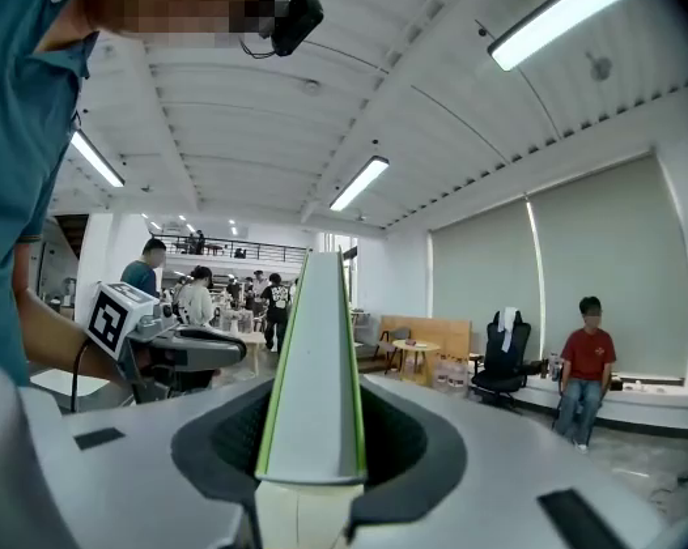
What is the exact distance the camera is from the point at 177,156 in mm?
1644

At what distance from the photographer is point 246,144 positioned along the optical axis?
5.949 feet

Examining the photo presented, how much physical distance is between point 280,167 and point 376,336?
11.667 feet

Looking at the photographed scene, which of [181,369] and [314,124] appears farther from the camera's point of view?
[314,124]

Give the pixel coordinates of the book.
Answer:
(311, 370)

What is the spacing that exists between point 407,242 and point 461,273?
122.8 cm

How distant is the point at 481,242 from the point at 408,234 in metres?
1.424

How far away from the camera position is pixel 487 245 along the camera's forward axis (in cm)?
252.0

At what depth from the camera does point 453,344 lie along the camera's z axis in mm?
2561

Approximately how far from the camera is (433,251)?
339.5cm

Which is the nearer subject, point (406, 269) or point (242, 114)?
point (242, 114)

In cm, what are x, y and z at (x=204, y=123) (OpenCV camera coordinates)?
(-131.7, -152.0, 140.4)

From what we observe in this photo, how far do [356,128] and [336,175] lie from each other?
817 millimetres

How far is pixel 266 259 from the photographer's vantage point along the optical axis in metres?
4.625

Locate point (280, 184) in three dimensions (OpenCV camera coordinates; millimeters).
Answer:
(-903, -1321, 2668)

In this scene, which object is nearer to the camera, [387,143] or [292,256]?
[387,143]

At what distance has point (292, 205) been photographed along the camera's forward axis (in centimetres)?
331.1

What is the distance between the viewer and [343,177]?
254.3 centimetres
